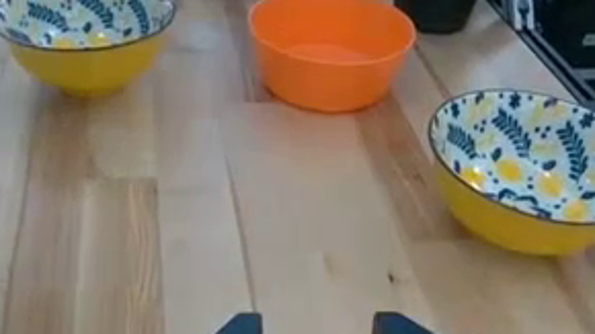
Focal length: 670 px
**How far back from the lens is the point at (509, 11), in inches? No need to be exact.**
25 in

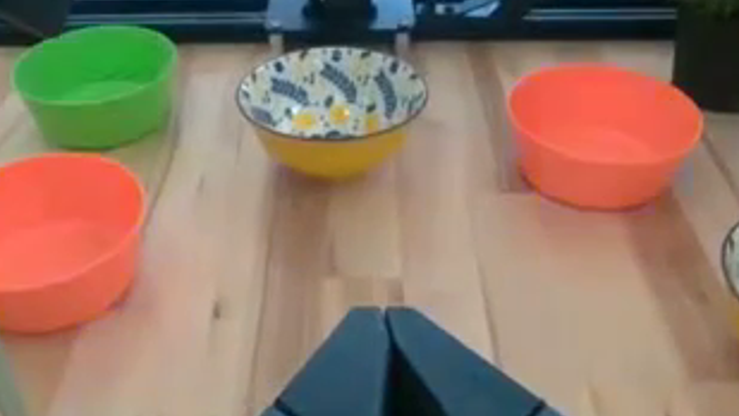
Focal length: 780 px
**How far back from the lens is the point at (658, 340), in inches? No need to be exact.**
16 in

